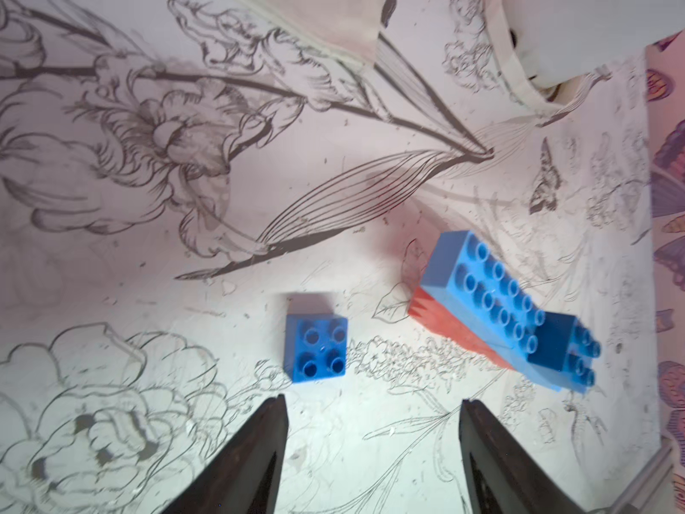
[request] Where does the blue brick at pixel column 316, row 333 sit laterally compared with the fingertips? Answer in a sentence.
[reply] The TCP must translate sideways to align with the blue brick at pixel column 316, row 333, by 33 mm to the left.
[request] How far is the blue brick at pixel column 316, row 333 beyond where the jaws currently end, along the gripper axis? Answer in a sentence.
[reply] The along-axis distance from the fingertips to the blue brick at pixel column 316, row 333 works out to 60 mm.
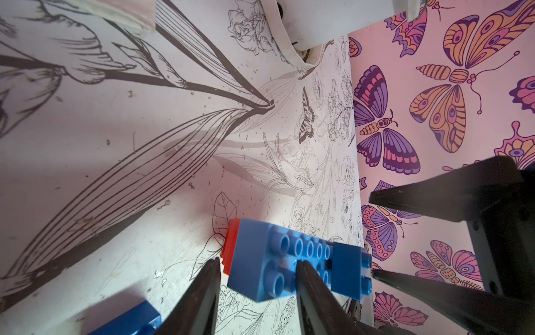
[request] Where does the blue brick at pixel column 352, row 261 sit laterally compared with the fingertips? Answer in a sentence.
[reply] The TCP must translate sideways to align with the blue brick at pixel column 352, row 261, by 66 mm to the right.
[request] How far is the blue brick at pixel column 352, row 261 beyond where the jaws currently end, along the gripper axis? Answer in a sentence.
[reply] The along-axis distance from the fingertips to the blue brick at pixel column 352, row 261 works out to 28 mm.
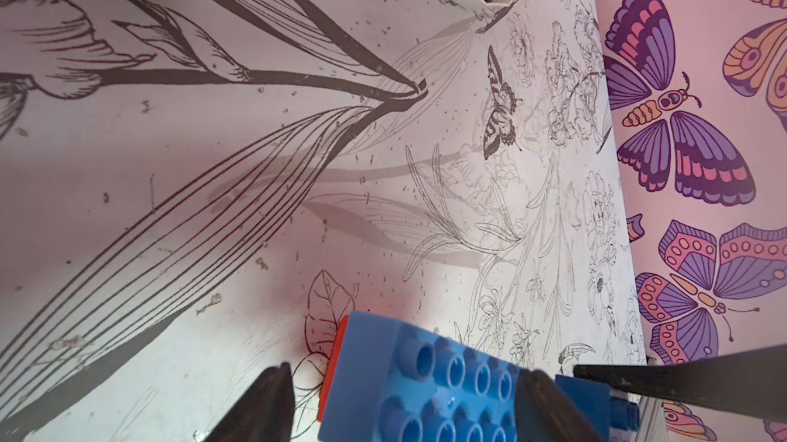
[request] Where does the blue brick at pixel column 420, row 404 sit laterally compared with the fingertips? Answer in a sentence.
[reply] The TCP must translate sideways to align with the blue brick at pixel column 420, row 404, by 3 mm to the right.
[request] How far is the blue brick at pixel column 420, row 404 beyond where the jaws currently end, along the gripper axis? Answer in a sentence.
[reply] The along-axis distance from the fingertips to the blue brick at pixel column 420, row 404 works out to 5 mm.
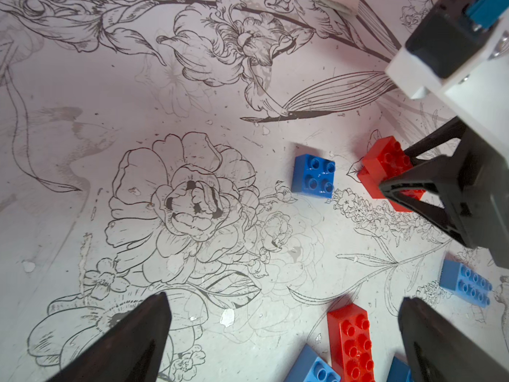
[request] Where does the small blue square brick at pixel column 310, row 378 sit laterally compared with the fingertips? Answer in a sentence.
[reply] The TCP must translate sideways to align with the small blue square brick at pixel column 310, row 378, by 20 mm to the right.
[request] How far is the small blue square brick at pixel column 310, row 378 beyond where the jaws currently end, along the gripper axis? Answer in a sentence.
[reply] The along-axis distance from the fingertips to the small blue square brick at pixel column 310, row 378 works out to 41 mm.
